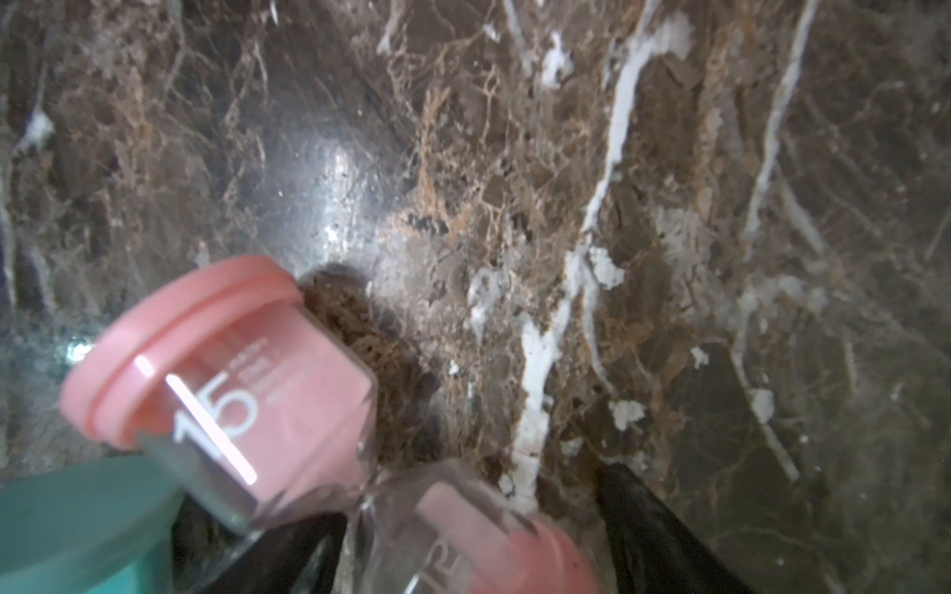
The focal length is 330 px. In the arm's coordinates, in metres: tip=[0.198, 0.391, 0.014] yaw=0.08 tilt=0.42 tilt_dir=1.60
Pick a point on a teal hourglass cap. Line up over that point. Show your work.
Teal hourglass cap: pixel (77, 525)
Spot straight below the gripper: (475, 480)
Gap right in the image ~ -0.088 m
Gap up in the image ~ 0.004 m
Image right, in the arm's axes = (cos(yaw), sin(yaw)) = (cos(0.08), sin(0.08)) = (0.997, 0.080)
Image up, in the arm's axes = (-sin(yaw), cos(yaw)) = (-0.080, 0.997)
Move = gap right * image right + gap up * image up = -0.088 * (0.997, 0.080) + 0.004 * (-0.080, 0.997) = (-0.088, -0.003) m
Goal = tip + move = (0.198, 0.391) + (-0.088, -0.003) = (0.110, 0.388) m
Length of the move = sqrt((-0.088)**2 + (-0.003)**2) = 0.088 m
Lined up already (within 0.02 m)? 0.088 >= 0.02, so no
